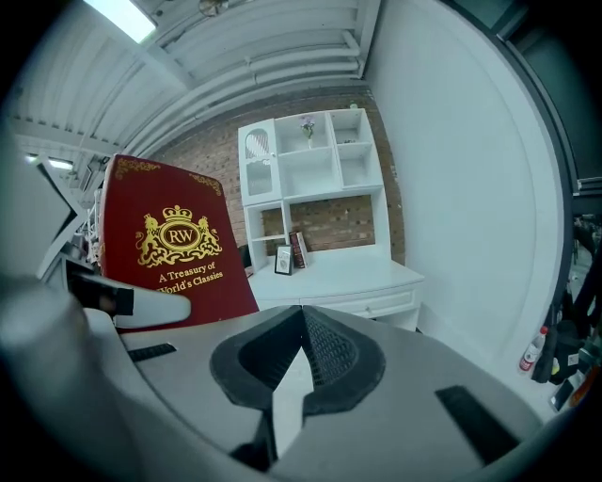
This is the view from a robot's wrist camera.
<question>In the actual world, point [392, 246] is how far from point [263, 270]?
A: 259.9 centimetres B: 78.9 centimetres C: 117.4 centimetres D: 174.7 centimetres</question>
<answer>C</answer>
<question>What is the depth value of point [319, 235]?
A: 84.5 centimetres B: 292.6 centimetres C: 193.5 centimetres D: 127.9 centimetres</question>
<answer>D</answer>
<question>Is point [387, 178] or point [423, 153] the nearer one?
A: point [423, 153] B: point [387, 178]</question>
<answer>A</answer>
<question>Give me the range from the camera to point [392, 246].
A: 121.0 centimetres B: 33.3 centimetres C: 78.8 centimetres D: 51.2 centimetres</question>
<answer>A</answer>
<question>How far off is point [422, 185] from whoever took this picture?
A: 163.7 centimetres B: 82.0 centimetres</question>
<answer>B</answer>
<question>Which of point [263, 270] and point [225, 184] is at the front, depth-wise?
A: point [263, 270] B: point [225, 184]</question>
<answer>A</answer>
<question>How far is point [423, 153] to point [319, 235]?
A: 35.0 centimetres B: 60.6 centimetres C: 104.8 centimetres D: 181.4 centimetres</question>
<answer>C</answer>
